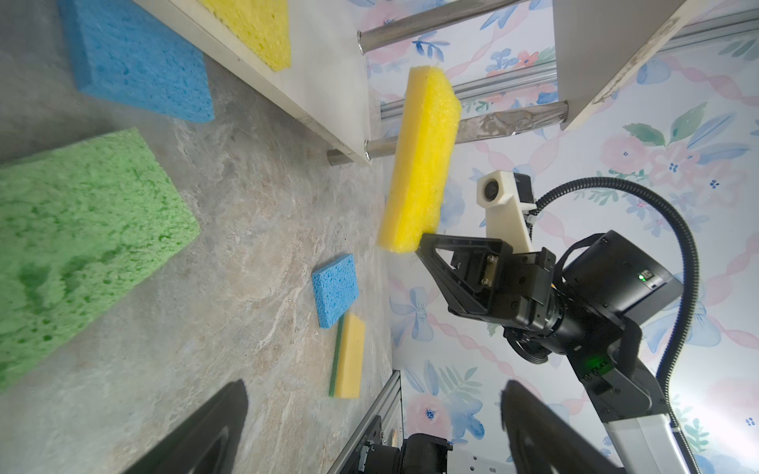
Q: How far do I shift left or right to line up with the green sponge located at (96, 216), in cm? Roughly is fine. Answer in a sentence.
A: Measured sideways from the fingers, the position of the green sponge located at (96, 216) is 14 cm to the left.
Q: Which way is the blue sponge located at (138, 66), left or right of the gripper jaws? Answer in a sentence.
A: Horizontally, the blue sponge located at (138, 66) is offset from the gripper to the left.
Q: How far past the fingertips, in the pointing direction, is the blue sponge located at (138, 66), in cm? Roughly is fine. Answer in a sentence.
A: Depth-wise, along the approach, the blue sponge located at (138, 66) lies in front of the fingers by 13 cm.
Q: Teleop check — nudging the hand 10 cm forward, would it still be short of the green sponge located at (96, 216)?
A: no
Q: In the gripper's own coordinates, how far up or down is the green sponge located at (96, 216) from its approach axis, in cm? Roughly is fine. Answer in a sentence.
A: The up/down move of the end effector in its own frame that lines it up with the green sponge located at (96, 216) is 4 cm up.
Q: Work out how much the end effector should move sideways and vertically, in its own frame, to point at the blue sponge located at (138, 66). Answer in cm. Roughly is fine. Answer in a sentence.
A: To line the gripper up with the blue sponge located at (138, 66) in its own frame, it should move 14 cm to the left and 11 cm up.
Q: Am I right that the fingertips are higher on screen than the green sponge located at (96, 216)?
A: No.
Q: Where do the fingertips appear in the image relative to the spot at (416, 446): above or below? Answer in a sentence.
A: The fingertips appear above the spot at (416, 446) in the image.
